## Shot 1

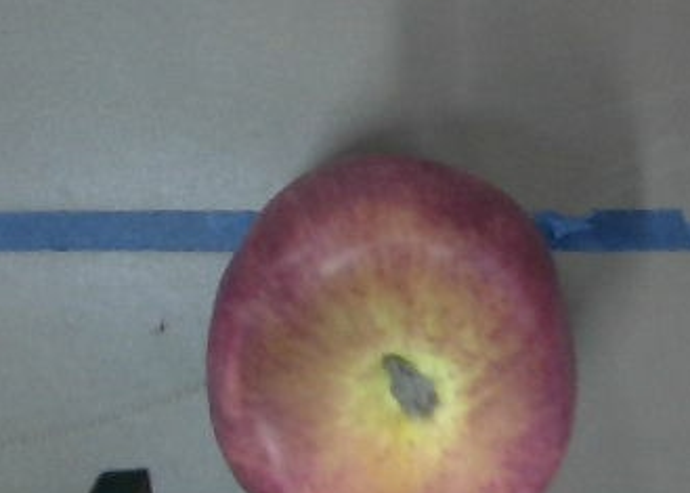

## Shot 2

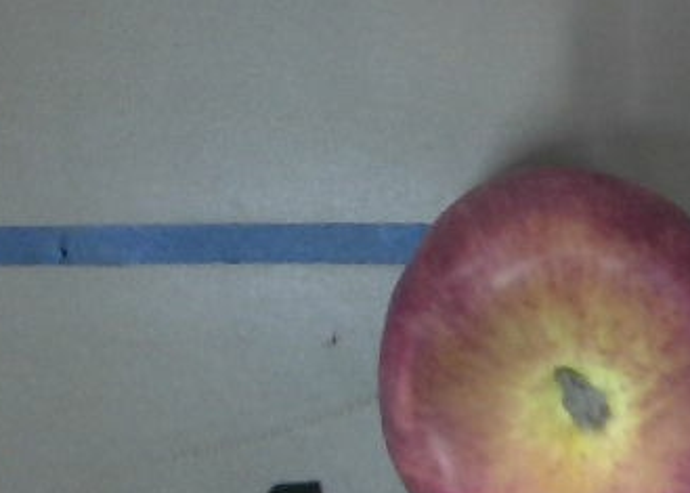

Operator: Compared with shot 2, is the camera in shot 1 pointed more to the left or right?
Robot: right
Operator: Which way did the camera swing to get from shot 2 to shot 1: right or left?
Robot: right
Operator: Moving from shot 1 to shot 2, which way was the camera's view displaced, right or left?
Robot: left
